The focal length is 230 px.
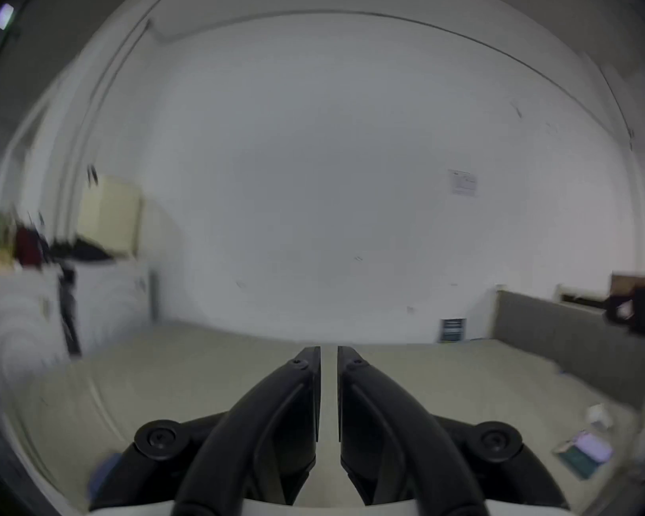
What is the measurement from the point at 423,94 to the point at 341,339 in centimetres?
169.3

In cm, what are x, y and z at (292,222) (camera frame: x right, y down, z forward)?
(-16.5, -19.4, 122.7)

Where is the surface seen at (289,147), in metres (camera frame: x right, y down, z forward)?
(-0.200, -0.658, 1.227)

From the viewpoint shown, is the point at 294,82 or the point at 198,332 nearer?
the point at 198,332

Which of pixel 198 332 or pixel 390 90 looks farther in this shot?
pixel 390 90

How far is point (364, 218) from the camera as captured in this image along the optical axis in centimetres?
120.6

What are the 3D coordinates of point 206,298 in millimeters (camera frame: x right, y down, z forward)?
(-710, 250, 1258)

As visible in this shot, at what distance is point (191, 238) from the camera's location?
4.147 ft

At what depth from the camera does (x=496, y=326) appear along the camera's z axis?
110.7 centimetres

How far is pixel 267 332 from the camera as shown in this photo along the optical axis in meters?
1.237

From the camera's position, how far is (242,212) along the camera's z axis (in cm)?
124.5

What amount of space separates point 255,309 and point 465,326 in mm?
1289

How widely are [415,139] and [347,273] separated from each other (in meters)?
0.921

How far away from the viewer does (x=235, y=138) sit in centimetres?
124.8

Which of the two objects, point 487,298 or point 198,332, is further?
point 487,298

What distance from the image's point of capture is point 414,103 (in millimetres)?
1176

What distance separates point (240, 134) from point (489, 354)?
2.026 meters

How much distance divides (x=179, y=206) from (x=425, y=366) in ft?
5.545

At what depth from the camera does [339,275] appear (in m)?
1.216

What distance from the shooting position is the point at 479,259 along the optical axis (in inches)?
46.19

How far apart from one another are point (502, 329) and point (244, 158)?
189.9 centimetres
